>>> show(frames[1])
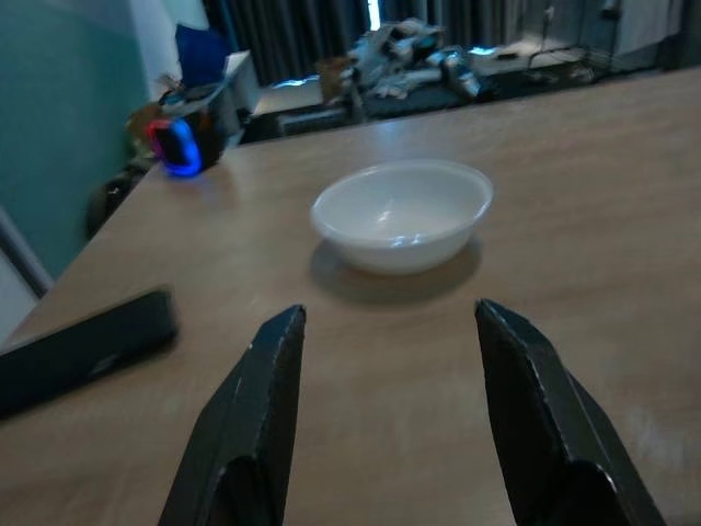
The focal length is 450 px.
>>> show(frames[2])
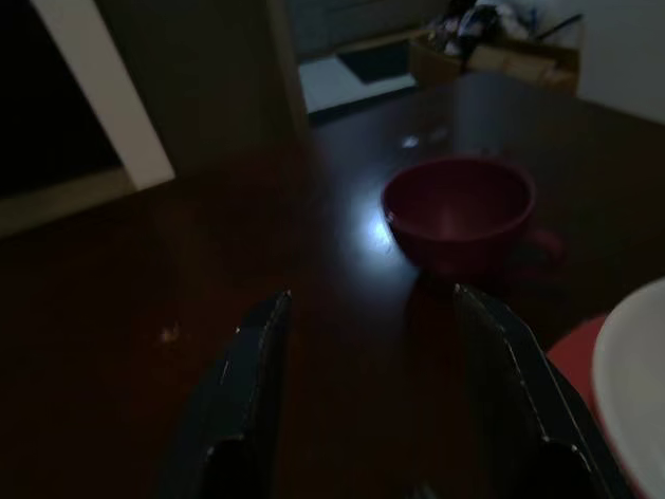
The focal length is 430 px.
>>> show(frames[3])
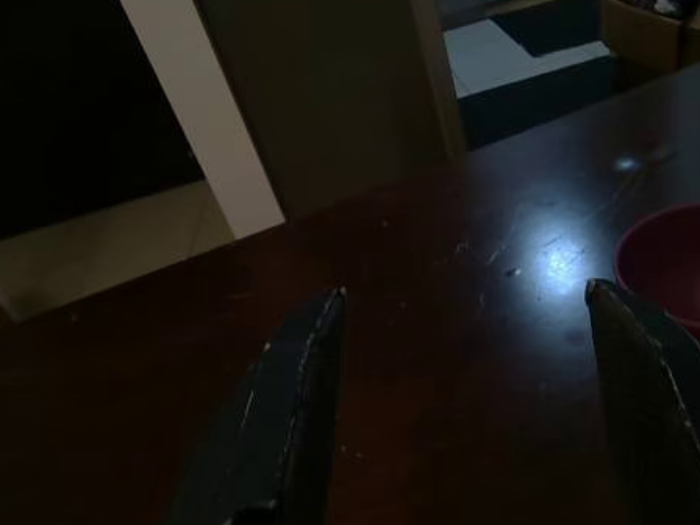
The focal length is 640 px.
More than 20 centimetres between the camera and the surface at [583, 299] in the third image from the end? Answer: yes
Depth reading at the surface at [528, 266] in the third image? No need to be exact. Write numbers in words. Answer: forty centimetres
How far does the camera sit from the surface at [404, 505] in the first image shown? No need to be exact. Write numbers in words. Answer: twenty-one centimetres
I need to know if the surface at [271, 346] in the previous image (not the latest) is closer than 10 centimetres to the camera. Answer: yes
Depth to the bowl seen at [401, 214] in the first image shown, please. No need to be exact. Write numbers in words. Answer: forty-two centimetres
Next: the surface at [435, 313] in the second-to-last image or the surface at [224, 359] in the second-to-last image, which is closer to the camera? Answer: the surface at [224, 359] in the second-to-last image
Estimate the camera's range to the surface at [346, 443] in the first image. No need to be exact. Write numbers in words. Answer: twenty-four centimetres
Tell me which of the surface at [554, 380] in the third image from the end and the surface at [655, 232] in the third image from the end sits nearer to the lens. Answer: the surface at [554, 380] in the third image from the end
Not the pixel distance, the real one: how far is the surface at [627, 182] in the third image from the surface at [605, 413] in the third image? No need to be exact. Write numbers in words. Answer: thirty-nine centimetres
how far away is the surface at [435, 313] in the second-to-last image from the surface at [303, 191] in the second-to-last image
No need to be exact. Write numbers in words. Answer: twenty centimetres
